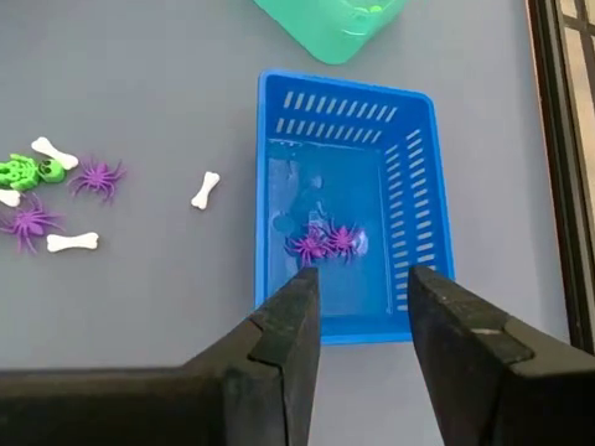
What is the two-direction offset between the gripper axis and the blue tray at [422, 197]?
Right: 52 mm / down: 21 mm
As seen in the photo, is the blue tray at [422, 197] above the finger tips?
Yes
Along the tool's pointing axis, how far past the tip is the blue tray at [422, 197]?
151 mm
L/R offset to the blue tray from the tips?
Right: 52 mm
